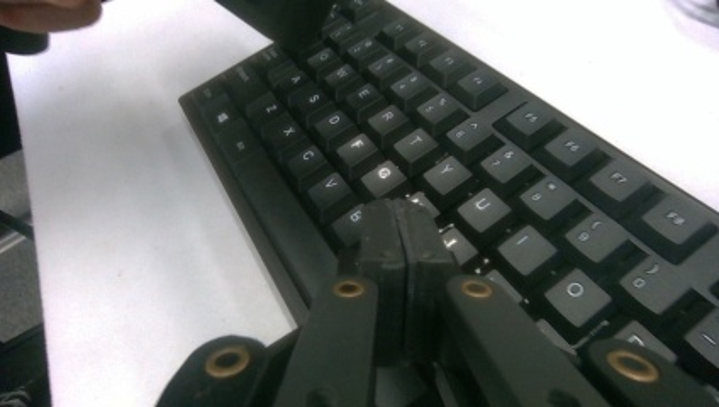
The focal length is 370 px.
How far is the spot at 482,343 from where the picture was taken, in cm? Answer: around 5.4 cm
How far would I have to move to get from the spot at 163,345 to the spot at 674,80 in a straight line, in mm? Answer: around 250 mm
